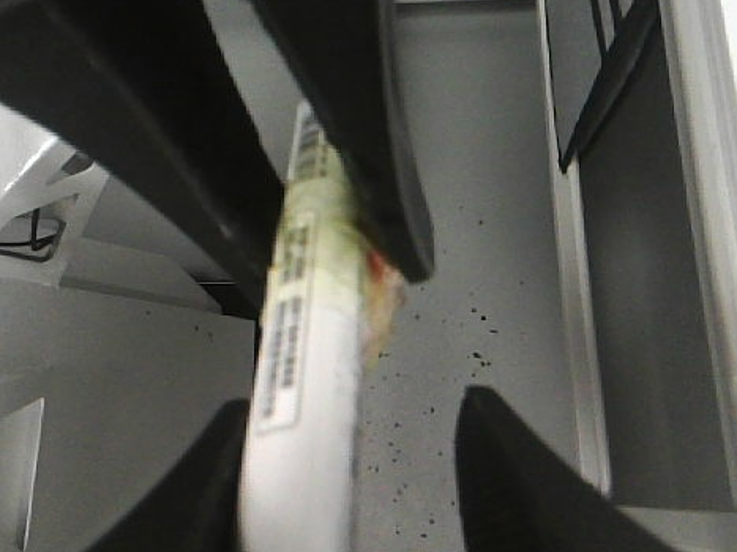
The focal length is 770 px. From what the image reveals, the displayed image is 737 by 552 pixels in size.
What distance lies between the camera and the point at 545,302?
1.127m

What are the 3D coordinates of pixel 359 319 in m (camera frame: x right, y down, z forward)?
(-0.001, 0.007, 0.117)

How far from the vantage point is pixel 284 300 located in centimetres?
11.5

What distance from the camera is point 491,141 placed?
1202mm

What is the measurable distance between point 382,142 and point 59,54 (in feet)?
0.148

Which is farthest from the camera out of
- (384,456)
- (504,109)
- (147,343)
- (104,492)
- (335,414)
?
(504,109)

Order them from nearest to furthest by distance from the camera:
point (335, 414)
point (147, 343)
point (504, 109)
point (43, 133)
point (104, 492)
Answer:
1. point (335, 414)
2. point (43, 133)
3. point (104, 492)
4. point (147, 343)
5. point (504, 109)

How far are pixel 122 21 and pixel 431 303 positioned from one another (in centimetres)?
104.1

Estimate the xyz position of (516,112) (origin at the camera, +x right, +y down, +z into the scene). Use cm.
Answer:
(23.3, -25.7, 120.9)

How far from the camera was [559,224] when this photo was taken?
28.03 inches

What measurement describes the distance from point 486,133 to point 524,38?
6.95 inches

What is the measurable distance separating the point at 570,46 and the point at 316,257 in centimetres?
58.7

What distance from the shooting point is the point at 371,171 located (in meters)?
0.115

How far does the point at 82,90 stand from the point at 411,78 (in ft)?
3.874

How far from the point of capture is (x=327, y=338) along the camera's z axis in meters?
0.109

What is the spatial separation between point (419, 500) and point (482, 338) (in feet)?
0.792

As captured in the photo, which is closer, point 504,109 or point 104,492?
point 104,492

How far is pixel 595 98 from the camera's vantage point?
58.7 centimetres

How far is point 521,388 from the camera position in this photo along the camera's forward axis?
1098 mm

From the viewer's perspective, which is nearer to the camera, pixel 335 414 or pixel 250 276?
pixel 335 414

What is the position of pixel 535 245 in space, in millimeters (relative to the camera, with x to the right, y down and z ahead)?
(249, -46, 1151)

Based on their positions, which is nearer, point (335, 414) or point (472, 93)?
point (335, 414)

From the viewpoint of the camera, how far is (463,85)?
4.036 feet
